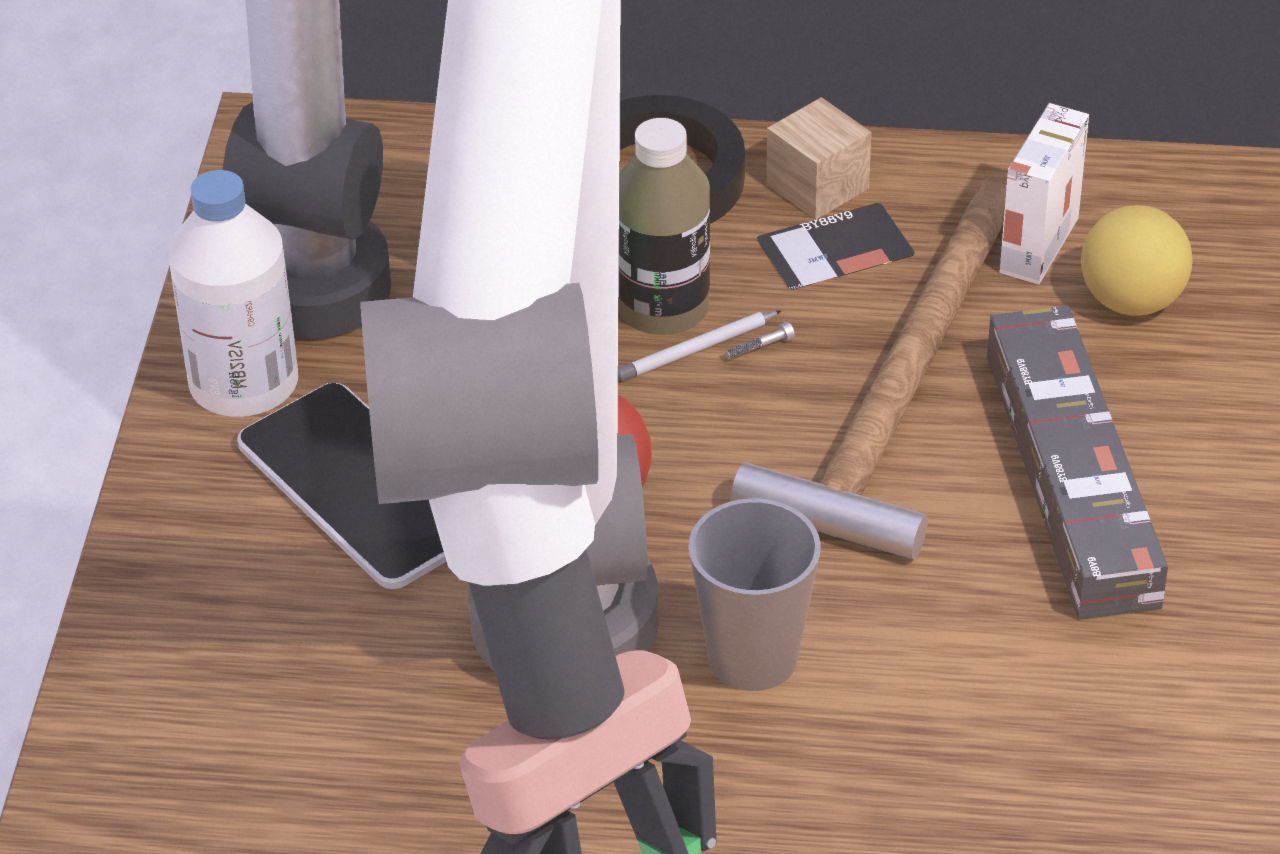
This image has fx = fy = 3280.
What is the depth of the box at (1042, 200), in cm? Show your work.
Actual size ~ 10.9 cm
Opposite edges: (1034, 282), (1052, 104)
Size in the image = sqrt((1052 - 1034)**2 + (282 - 104)**2) = 179 px
Distance = focal length * actual size / size in the image = 3280 * 10.9 / 179 = 199.7 cm
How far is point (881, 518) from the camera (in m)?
1.849
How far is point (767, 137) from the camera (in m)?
2.068
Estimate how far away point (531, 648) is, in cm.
131.5
